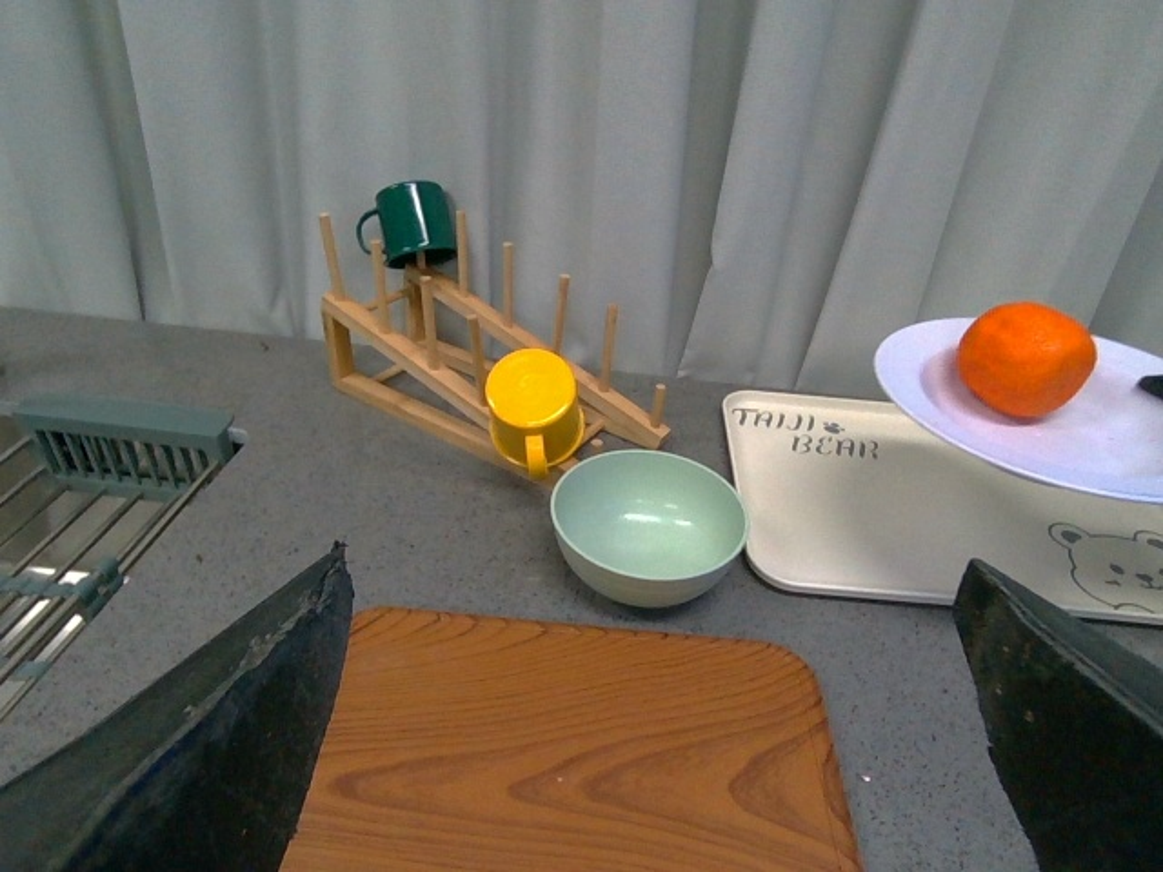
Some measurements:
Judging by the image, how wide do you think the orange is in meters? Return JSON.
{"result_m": 0.075}
